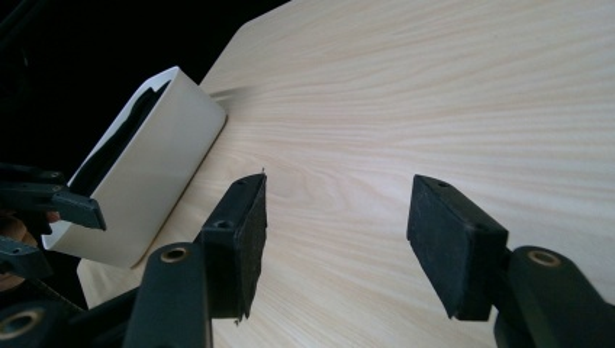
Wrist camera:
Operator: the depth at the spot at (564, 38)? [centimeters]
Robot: 19.2 cm
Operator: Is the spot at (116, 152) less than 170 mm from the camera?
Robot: Nope
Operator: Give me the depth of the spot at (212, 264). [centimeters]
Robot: 7.1 cm
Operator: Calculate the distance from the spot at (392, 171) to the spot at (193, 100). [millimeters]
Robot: 309 mm
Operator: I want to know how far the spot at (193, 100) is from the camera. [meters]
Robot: 0.425 m
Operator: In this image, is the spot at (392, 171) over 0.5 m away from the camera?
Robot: Nope
